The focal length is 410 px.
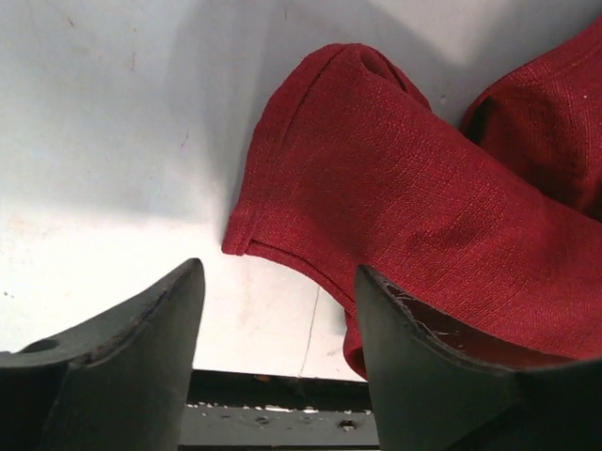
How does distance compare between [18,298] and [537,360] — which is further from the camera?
[18,298]

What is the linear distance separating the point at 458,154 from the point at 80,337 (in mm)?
119

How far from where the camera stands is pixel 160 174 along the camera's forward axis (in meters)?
0.150

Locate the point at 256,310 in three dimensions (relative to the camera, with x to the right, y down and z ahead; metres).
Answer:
(-0.023, 0.043, 0.203)

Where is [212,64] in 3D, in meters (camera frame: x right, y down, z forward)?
(-0.030, -0.055, 0.136)

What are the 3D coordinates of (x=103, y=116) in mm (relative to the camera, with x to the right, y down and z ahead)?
(-67, -37, 133)

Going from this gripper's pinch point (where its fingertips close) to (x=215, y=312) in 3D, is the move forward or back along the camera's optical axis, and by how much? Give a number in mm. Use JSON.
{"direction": "forward", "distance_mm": 47}

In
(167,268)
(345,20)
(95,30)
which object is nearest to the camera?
(95,30)

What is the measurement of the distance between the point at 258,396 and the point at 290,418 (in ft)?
0.112

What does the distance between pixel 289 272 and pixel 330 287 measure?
0.077 feet

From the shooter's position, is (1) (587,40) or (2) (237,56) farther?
(1) (587,40)

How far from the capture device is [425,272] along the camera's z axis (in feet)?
0.502

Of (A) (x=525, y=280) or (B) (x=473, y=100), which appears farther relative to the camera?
(B) (x=473, y=100)

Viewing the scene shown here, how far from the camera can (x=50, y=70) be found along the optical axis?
0.399ft

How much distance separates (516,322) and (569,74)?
97mm

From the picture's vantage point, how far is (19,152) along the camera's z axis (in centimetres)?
13.1

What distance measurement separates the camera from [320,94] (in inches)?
5.07

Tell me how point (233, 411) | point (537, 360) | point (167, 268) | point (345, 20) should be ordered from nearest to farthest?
point (537, 360) → point (345, 20) → point (167, 268) → point (233, 411)

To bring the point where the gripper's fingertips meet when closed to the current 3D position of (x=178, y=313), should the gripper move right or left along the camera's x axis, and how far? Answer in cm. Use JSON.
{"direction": "left", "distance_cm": 2.6}

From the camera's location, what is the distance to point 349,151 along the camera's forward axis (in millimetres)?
134

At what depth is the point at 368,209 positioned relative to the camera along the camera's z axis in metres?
0.143

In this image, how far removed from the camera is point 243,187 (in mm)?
156

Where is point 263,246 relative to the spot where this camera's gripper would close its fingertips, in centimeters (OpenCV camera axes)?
(-0.7, -0.9, 2.4)

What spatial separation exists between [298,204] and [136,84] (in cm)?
7.1

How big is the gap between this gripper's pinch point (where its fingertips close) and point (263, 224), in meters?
0.025

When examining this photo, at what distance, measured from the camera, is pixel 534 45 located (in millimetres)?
171

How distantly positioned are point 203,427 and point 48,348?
0.196 meters
